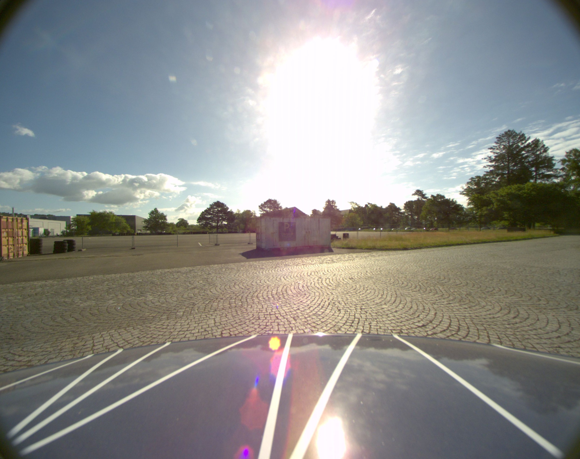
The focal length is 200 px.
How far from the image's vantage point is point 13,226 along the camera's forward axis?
1250 cm

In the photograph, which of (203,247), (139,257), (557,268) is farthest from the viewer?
(203,247)

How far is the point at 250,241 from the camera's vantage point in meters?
26.4

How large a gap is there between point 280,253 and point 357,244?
802cm

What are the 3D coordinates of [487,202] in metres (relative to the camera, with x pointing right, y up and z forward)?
(48.86, 7.34, 50.55)

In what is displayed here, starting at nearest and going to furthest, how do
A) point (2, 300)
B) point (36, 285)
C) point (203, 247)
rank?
1. point (2, 300)
2. point (36, 285)
3. point (203, 247)

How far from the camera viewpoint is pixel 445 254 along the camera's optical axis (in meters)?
13.3

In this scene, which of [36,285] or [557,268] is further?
[557,268]

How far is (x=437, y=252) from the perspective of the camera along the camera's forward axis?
1480 cm

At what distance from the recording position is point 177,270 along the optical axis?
9084 mm

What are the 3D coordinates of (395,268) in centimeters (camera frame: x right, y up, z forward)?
(455, -158, 886)

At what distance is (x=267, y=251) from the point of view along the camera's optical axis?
50.3 ft

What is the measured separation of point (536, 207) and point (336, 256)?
55918mm

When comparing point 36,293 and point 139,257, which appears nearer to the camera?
point 36,293

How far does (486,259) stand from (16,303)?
18142 millimetres

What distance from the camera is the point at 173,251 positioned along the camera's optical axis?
16382 millimetres

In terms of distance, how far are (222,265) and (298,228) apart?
25.4 feet

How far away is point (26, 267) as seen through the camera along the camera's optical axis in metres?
10.3

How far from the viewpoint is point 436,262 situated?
399 inches

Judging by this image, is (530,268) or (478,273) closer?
(478,273)

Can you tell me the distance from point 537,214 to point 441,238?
135 feet

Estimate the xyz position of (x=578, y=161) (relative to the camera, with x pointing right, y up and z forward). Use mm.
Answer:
(91380, 22300, 64673)

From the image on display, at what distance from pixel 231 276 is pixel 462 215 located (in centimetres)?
7350
